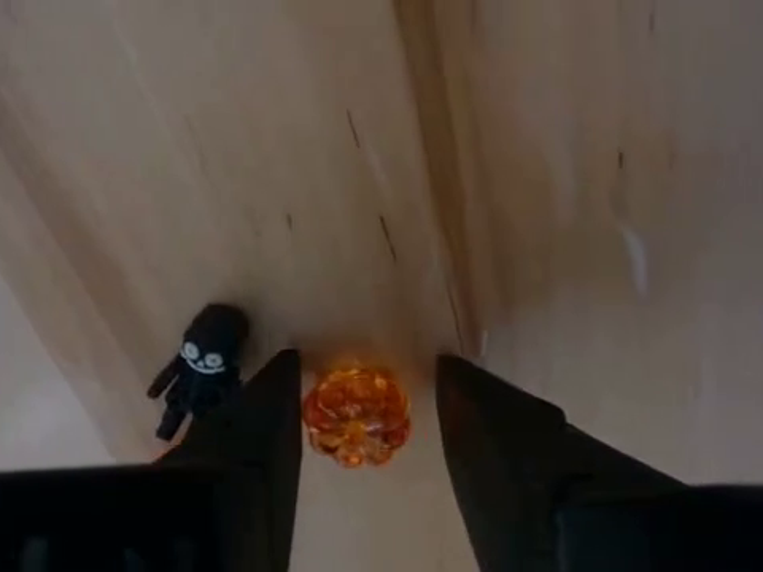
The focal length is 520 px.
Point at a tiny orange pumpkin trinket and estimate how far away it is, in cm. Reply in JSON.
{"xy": [356, 421], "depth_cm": 10.2}
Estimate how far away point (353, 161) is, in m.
0.09
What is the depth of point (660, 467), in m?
0.11
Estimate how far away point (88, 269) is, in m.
0.10
